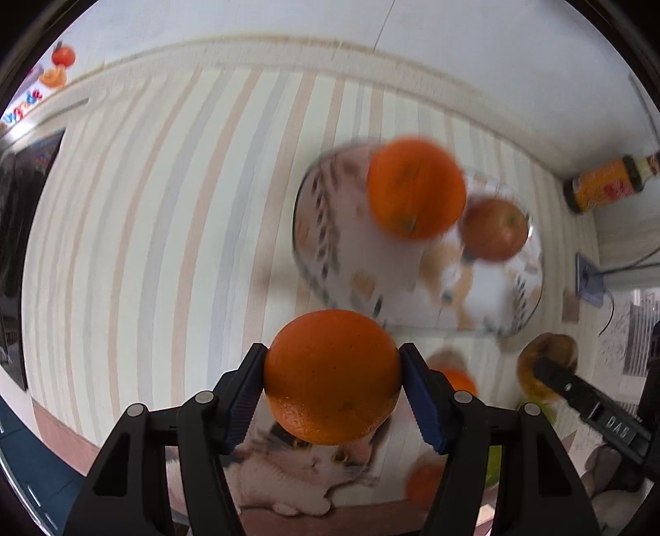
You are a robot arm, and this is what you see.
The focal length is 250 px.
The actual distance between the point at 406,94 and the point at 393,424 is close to 36 cm.
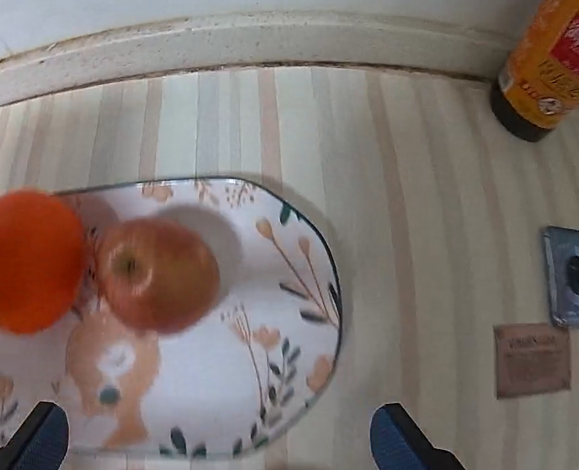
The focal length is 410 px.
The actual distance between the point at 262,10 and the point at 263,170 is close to 12 cm.
